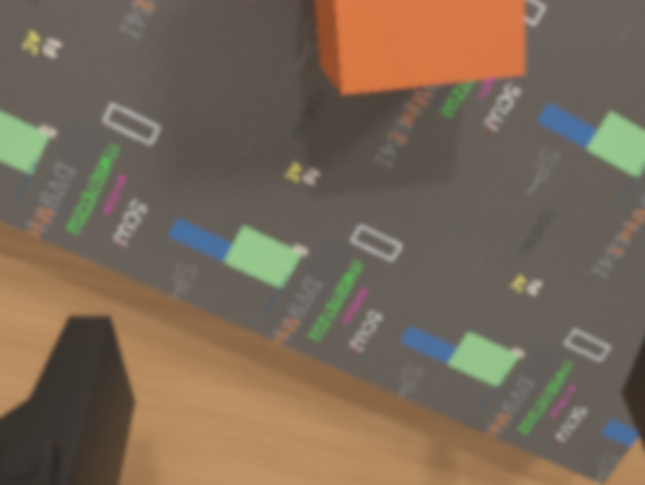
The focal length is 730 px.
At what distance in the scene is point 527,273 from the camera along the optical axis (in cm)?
19.1

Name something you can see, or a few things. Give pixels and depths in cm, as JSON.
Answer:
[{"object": "book", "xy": [211, 112], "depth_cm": 16.6}]

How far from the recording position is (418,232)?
18.3cm

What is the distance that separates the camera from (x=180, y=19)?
0.515 feet

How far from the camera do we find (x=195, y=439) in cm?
22.4

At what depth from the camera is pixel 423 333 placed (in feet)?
0.637

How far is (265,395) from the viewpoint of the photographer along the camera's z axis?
22.1 cm

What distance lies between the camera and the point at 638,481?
0.818 feet
